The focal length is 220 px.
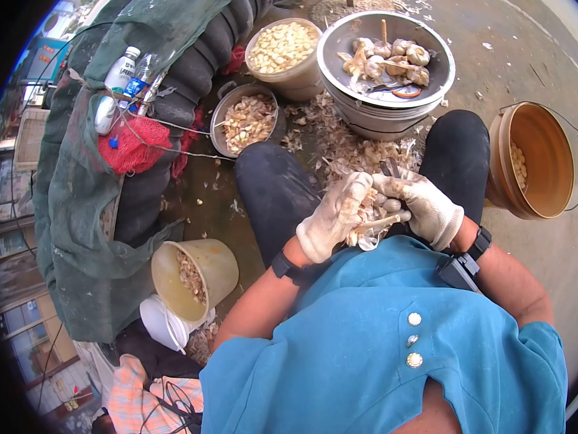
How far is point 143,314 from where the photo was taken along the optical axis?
803 mm

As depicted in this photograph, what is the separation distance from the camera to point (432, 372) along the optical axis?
0.380 ft

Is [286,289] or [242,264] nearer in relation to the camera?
[286,289]

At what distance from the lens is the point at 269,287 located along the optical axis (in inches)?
11.81

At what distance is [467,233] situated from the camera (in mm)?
212

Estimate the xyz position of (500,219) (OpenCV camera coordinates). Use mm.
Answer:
(820, 6, 571)

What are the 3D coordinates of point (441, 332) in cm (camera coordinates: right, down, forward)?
(13.9, 10.9, 14.9)

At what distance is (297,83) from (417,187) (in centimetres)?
56.3

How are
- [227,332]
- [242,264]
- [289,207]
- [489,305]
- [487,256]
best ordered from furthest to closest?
[242,264]
[289,207]
[227,332]
[487,256]
[489,305]

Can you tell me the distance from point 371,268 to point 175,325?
2.732ft

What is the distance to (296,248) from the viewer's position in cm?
29.6

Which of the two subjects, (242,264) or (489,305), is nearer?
(489,305)

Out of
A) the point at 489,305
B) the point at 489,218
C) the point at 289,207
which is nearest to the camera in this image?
the point at 489,305

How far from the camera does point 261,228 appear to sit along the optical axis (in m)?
0.41

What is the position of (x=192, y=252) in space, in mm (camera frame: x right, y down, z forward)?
(-349, 122, 733)

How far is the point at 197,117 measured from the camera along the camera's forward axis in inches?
36.99

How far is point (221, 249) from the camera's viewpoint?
906 millimetres

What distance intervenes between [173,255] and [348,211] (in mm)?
842

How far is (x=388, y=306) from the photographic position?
210 millimetres

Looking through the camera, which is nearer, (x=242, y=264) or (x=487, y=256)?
(x=487, y=256)

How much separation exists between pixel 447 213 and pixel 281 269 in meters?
0.23

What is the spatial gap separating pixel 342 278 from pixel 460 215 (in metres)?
0.18

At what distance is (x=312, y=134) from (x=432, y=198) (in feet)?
2.09
